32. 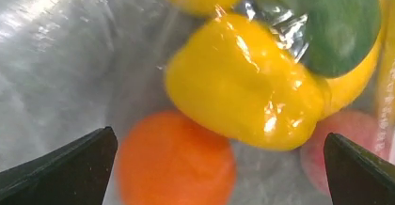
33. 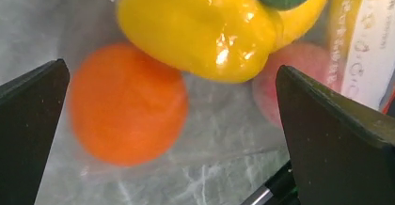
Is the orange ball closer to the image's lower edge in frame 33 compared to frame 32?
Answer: No
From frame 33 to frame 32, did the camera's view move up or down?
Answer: Up
